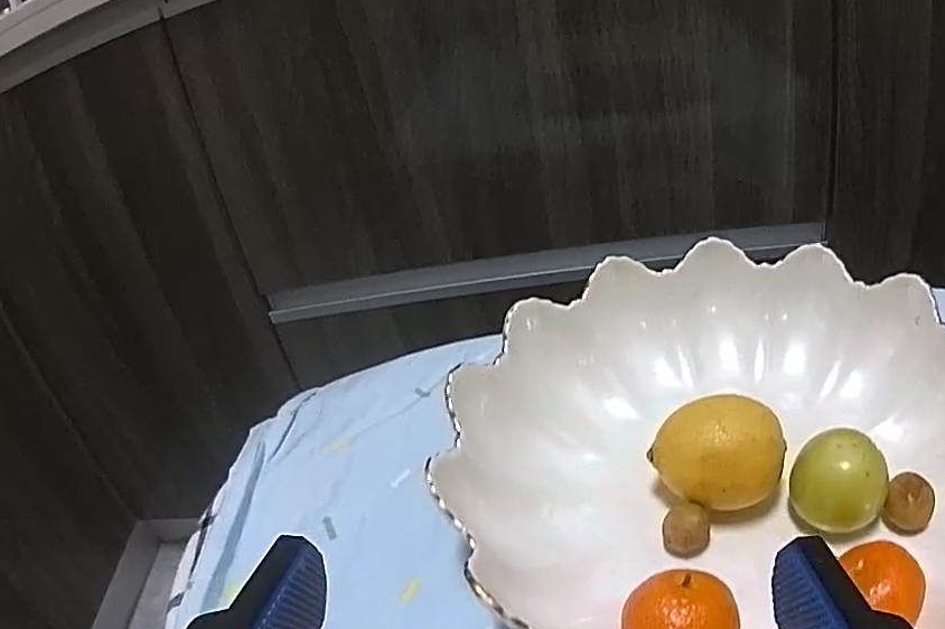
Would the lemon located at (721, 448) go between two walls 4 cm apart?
No.
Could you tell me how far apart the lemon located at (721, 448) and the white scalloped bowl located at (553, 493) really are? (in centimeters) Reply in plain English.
Straight line: 9.1 cm.
